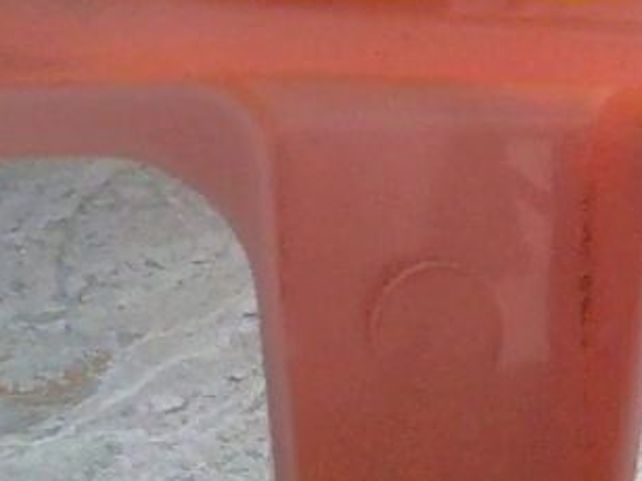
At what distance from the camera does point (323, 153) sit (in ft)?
0.17

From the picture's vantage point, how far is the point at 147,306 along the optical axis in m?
0.14

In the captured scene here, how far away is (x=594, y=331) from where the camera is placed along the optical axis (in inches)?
2.02

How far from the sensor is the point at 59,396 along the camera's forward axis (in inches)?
5.69

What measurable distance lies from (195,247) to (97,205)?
0.62 inches

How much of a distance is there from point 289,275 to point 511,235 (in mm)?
14

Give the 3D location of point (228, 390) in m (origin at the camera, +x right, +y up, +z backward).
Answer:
(-0.016, -0.026, -0.147)

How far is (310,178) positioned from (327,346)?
0.036 feet

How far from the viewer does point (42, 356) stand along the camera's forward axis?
14.0cm

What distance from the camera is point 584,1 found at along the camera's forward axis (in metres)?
0.08

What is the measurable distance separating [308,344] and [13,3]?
5.0cm

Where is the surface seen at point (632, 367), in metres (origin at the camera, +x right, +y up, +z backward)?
(0.020, -0.008, -0.051)

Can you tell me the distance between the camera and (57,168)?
12.3 cm

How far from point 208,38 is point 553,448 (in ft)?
0.16

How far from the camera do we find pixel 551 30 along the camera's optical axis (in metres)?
0.08

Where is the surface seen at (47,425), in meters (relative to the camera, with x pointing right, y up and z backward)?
(-0.046, -0.032, -0.148)

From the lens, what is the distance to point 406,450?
0.06 m
